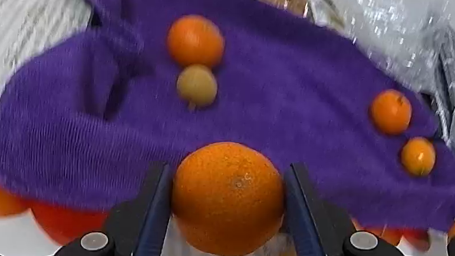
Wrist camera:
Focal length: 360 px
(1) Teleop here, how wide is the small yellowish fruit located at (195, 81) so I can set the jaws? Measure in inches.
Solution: 1.0 inches
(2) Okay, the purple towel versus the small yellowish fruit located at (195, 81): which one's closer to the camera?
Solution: The purple towel
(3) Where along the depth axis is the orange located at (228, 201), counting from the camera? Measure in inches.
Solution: 4.3 inches
